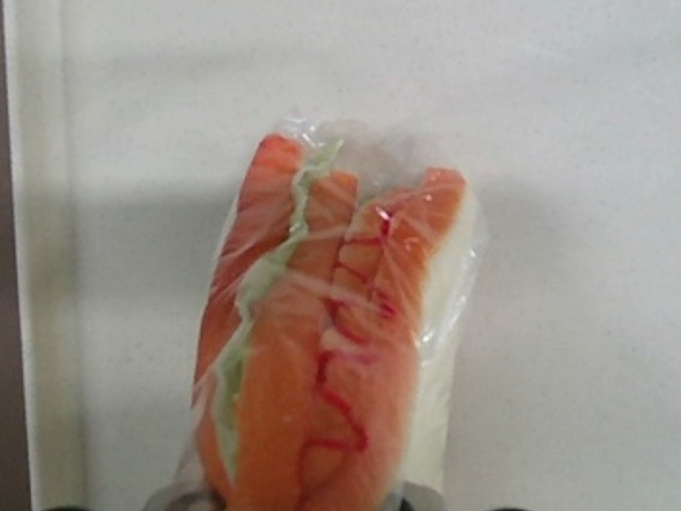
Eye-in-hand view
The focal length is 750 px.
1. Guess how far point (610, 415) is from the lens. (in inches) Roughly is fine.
8 inches
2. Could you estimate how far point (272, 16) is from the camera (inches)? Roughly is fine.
8 inches
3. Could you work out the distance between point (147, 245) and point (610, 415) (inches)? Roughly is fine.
5 inches
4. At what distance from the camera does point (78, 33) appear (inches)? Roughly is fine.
8 inches
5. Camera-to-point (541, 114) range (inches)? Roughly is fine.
8 inches
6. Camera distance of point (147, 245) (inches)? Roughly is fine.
9 inches
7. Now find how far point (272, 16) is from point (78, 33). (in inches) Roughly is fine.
2 inches
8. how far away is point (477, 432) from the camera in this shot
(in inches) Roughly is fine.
8 inches
